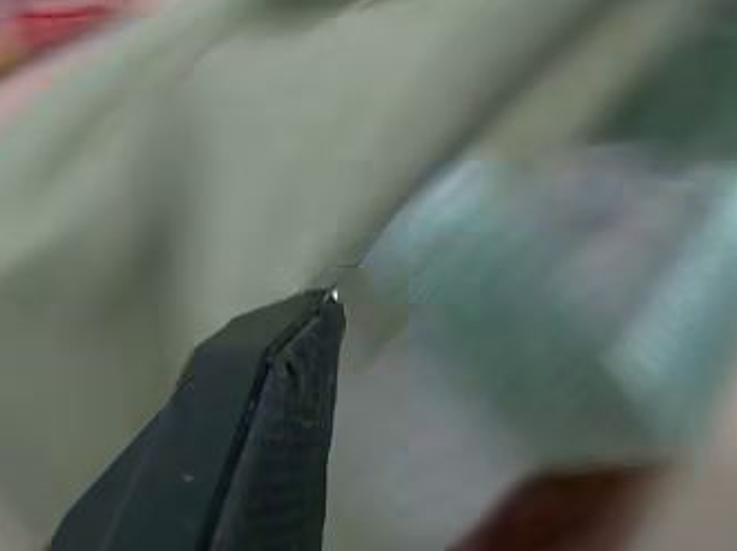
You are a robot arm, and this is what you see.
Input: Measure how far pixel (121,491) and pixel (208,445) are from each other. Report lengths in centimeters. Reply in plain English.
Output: roughly 0.7 cm
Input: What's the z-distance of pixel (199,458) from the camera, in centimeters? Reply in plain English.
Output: It's roughly 6.9 cm from the lens.
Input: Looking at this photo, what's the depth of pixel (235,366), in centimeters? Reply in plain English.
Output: It's about 7.9 cm away.
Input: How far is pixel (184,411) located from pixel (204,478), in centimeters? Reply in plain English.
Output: They're about 0.9 cm apart.
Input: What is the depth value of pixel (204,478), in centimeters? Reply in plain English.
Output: 6.7 cm.
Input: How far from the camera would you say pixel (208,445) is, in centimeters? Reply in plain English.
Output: It's roughly 7.0 cm from the lens.
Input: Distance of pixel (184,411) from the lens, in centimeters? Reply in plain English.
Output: Estimated at 7.5 cm.
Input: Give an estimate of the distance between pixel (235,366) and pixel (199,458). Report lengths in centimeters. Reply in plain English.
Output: About 1.2 cm apart.
